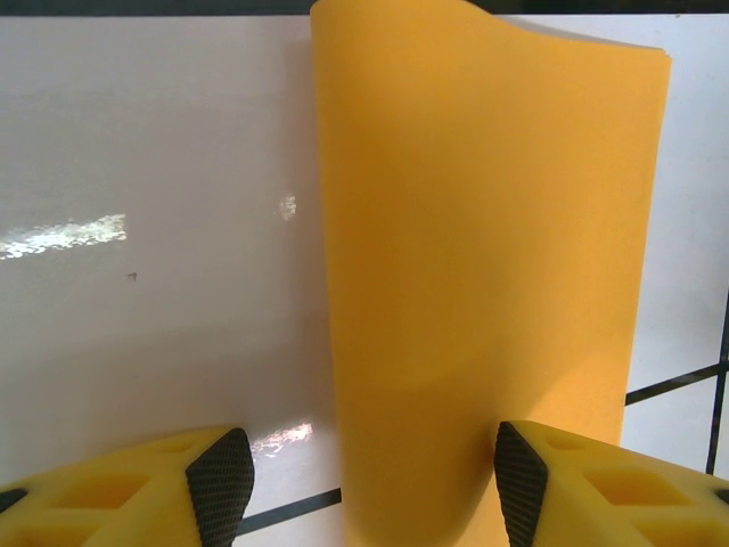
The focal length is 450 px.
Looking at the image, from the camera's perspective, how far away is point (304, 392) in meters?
0.093

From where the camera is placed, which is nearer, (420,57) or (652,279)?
(420,57)

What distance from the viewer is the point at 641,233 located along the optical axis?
4.42 inches

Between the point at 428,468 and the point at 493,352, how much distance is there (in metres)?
0.029

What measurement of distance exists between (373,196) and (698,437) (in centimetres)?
13.8

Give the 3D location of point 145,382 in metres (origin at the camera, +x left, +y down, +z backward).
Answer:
(0.040, 0.019, -0.082)

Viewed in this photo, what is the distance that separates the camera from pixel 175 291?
0.080 metres

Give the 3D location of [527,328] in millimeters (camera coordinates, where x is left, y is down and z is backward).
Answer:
(-37, 12, -101)

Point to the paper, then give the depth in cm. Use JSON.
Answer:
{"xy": [490, 262], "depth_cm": 9.2}

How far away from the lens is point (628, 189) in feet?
0.351

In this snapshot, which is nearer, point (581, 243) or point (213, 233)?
point (213, 233)

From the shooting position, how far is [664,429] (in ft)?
0.442

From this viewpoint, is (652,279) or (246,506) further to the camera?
(652,279)

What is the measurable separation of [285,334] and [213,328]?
0.044 ft

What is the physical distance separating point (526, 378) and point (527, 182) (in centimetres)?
4.5

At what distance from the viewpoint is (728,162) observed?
118 millimetres

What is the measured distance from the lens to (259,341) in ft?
0.286

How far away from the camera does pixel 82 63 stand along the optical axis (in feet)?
0.224
